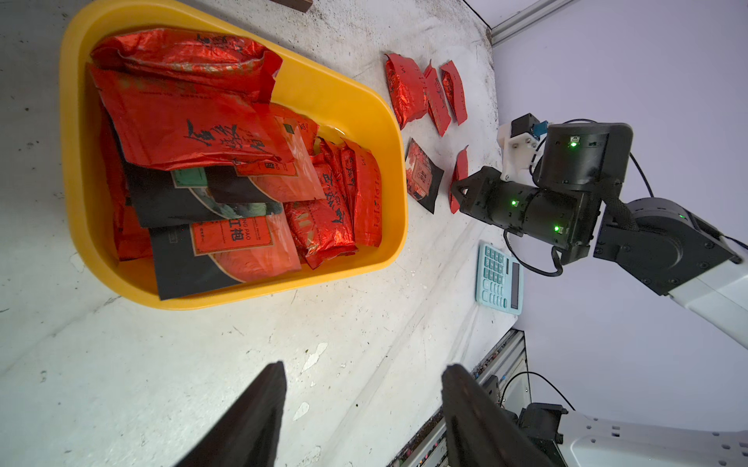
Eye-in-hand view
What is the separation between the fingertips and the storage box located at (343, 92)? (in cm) About 22.7 cm.
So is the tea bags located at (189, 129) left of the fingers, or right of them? The answer is left.
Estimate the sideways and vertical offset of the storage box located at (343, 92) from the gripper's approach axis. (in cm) Move 2.2 cm left and 8.5 cm up.
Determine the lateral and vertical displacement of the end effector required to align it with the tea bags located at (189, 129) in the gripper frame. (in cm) The gripper should go 10.2 cm left and 6.8 cm up.
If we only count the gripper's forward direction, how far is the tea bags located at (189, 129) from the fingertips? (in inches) Close to 3.8 in.
